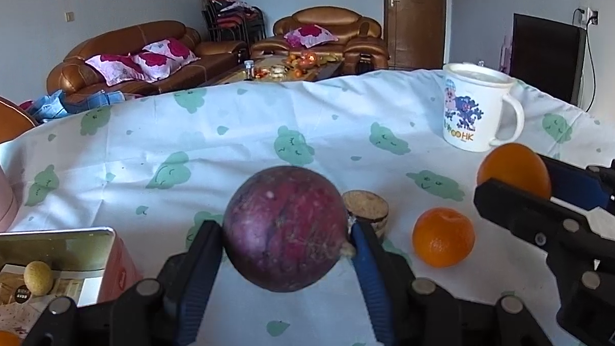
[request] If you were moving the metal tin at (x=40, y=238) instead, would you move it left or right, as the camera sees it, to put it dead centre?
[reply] Right.
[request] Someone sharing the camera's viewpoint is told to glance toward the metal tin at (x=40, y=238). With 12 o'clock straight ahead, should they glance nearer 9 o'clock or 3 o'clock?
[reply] 9 o'clock.
